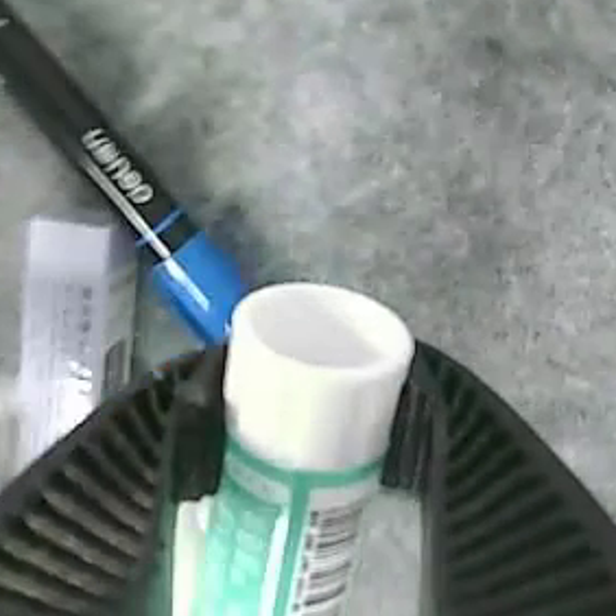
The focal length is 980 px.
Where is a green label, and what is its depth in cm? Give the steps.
Position in the image: (285, 529)
Endpoints: (197, 584), (341, 611)
Apparent span = √((341 − 197)² + (611 − 584)²) = 147 px
Actual span ≈ 1.9 cm
Distance = focal length × actual span ÷ apparent span = 980 × 1.9 ÷ 147 = 12.7 cm
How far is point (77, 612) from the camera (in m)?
0.088
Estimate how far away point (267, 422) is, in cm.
11.6
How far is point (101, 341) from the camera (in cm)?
18.9
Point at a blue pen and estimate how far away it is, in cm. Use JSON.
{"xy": [197, 278], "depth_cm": 18.4}
